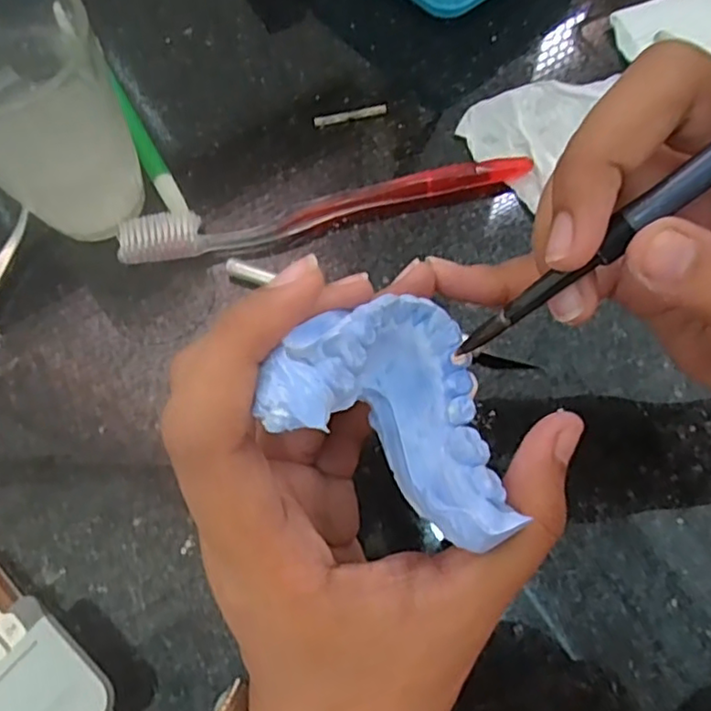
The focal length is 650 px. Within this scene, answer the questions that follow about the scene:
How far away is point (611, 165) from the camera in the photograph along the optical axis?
0.454 feet

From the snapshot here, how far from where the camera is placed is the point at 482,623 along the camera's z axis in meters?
0.155

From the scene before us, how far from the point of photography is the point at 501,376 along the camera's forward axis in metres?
0.271

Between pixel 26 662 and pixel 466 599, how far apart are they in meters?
0.151

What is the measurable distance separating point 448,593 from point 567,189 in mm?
96

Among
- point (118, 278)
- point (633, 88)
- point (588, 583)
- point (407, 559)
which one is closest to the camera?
point (633, 88)

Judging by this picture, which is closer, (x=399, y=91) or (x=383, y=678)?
(x=383, y=678)

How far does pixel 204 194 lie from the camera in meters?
0.306

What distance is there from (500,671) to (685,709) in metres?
0.063

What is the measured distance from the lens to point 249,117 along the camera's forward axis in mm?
323

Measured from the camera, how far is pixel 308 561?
5.71 inches

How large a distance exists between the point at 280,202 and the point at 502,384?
0.432ft

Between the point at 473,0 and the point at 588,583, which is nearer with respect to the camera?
the point at 588,583

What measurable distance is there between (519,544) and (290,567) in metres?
0.054

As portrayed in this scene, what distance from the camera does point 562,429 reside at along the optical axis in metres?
0.159

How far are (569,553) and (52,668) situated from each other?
7.22 inches

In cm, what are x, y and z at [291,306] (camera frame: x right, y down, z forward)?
(-1.3, -1.0, 12.7)

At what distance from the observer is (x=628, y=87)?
141 mm

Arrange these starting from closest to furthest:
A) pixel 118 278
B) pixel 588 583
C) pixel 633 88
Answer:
pixel 633 88 → pixel 588 583 → pixel 118 278

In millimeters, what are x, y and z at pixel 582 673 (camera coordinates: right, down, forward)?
(80, 112, 230)

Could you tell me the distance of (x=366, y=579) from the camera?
6.13 inches

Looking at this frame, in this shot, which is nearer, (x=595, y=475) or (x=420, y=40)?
(x=595, y=475)

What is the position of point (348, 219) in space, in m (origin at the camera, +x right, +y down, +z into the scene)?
(-0.003, -0.063, 0.300)
